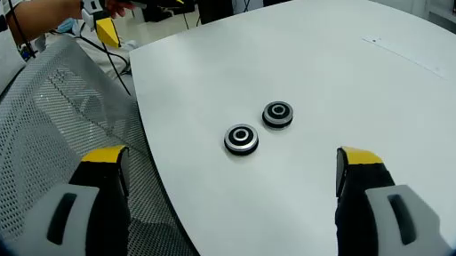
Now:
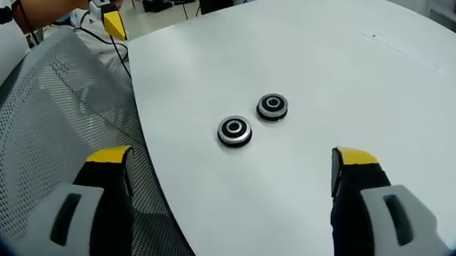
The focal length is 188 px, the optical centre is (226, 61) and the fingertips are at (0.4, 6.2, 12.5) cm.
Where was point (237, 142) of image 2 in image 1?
[244, 150]
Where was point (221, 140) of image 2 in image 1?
[228, 149]
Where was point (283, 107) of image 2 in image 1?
[288, 114]
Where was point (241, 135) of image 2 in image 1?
[248, 143]
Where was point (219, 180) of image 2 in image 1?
[225, 187]
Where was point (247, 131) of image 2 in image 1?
[254, 138]
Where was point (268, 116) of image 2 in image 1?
[274, 124]
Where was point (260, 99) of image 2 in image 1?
[265, 106]
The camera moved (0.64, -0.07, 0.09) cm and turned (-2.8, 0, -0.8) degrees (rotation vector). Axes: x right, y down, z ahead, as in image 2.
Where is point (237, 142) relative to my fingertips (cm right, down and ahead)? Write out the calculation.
In image 1: (244, 150)
Lens distortion: small
Without the rotation = (244, 150) rotated by (2.8, 0, 0.8) degrees = (242, 139)
Disparity in x = 242 - 237 = 5 px, too small to triangulate
Depth by eye ~ 21.2 cm
Right of the camera ~ 1.4 cm
Down from the camera ~ 9.8 cm
From the fingertips = (right, down, depth) - fingertips = (1.4, 9.8, 21.2) - (0.4, 6.2, 12.5) = (1.0, 3.6, 8.7) cm
Is that point where the fingertips would close? no
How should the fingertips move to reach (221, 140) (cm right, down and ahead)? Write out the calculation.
In image 1: (228, 149)
Lens distortion: small
Without the rotation = (228, 149) rotated by (2.8, 0, 0.8) degrees = (227, 138)
Disparity in x = 227 - 221 = 6 px, too small to triangulate
Depth by eye ~ 22.2 cm
Right of the camera ~ -0.5 cm
Down from the camera ~ 10.0 cm
From the fingertips = (right, down, depth) - fingertips = (-0.5, 10.0, 22.2) - (0.4, 6.2, 12.5) = (-0.9, 3.8, 9.7) cm
Is that point where the fingertips would close? no
